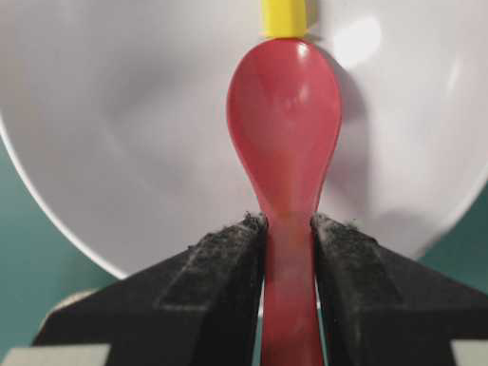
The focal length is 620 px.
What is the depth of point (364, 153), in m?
0.201
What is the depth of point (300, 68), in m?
0.198
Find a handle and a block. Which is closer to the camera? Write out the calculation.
Handle: pixel (287, 282), depth ≈ 15.3 cm
Block: pixel (283, 13), depth ≈ 20.6 cm
Depths: 15.3 < 20.6
Closer: handle
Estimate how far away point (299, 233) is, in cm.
16.2
